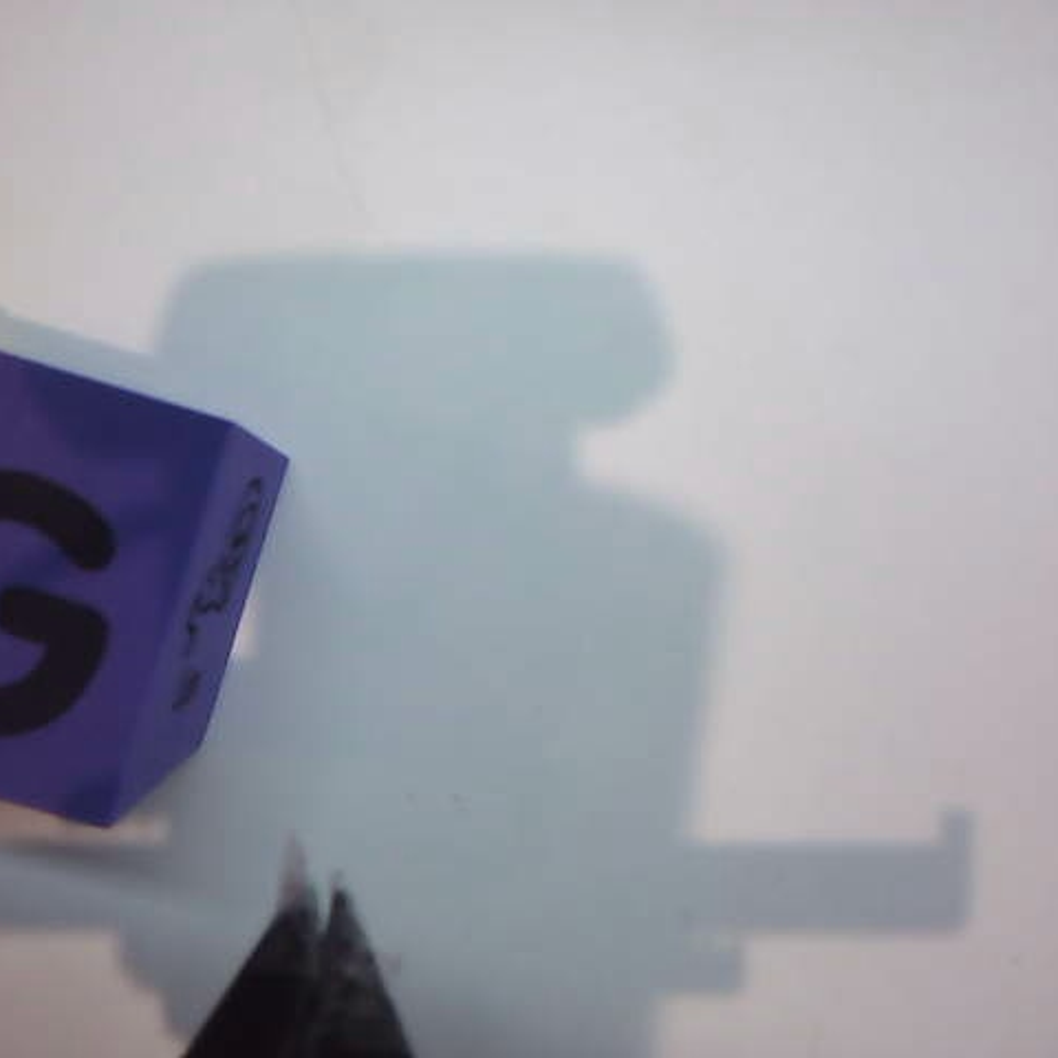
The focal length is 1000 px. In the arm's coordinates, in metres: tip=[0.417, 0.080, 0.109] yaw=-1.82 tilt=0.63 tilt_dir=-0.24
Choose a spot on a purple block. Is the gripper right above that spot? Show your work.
Purple block: pixel (7, 560)
Where the gripper would land: (368, 780)
Offset right in the picture ≈ -0.042 m
Offset up in the picture ≈ 0.034 m
Picture right, in the arm's axes = (cos(yaw), sin(yaw)) = (cos(-1.82), sin(-1.82)) = (-0.247, -0.969)
Picture up, in the arm's axes = (-sin(yaw), cos(yaw)) = (0.969, -0.247)
Move = offset right × picture right + offset up × picture up = -0.042 × (-0.247, -0.969) + 0.034 × (0.969, -0.247) = (0.043, 0.032) m
New position = tip + move = (0.417, 0.080) + (0.043, 0.032) = (0.460, 0.112) m
Distance to move = √(0.043² + 0.032²) = 0.054 m
Lined up (within 0.02 m)? 0.054 ≥ 0.02, so no
